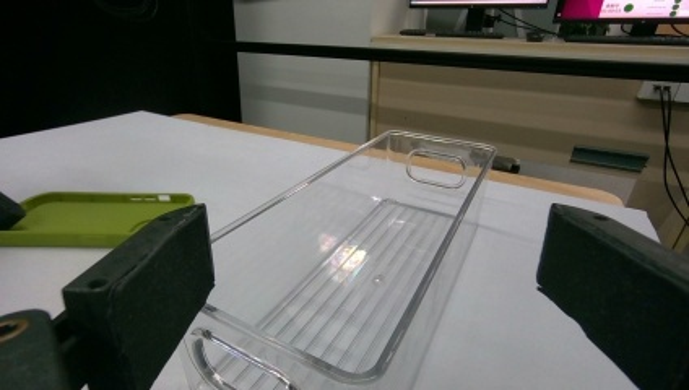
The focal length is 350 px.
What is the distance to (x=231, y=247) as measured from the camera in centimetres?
17.5

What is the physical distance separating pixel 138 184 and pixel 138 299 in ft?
1.237

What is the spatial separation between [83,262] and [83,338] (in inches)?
9.91

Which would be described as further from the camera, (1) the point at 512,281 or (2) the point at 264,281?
(1) the point at 512,281

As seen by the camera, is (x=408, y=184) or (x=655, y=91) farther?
(x=655, y=91)

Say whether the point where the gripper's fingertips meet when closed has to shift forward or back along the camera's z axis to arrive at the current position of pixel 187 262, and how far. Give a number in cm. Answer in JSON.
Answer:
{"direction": "back", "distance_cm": 3.0}

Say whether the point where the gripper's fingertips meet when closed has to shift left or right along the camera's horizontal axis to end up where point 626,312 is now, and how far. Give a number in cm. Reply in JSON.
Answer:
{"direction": "right", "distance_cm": 4.5}

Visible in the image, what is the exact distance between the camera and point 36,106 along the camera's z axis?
1.120m

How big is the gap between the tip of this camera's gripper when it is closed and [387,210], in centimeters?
23.0

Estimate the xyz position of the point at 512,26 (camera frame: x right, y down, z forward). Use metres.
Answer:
(0.875, -0.867, 1.813)

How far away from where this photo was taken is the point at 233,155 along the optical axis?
47.8cm

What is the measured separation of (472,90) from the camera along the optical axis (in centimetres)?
134.4

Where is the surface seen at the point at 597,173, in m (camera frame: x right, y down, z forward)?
(0.907, -0.076, 1.253)

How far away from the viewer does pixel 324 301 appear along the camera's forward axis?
0.744 feet

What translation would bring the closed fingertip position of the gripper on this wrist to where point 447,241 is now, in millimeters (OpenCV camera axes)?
(39, 15, 50)

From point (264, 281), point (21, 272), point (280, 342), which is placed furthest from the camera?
point (21, 272)

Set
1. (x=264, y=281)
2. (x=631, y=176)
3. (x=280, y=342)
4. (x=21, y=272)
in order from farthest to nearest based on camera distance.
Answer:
(x=631, y=176) > (x=21, y=272) > (x=264, y=281) > (x=280, y=342)

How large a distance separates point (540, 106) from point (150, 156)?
126.8cm

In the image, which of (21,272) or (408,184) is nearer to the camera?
(21,272)

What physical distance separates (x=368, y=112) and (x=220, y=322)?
1525 mm

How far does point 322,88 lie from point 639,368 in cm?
165.8

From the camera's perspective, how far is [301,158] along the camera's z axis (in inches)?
18.48

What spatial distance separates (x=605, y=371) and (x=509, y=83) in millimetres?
1282

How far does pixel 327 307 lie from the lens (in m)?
0.221

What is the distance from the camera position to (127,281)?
6.1 centimetres

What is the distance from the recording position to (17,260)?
0.851 ft

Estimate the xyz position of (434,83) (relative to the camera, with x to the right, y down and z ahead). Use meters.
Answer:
(0.363, -0.441, 1.405)
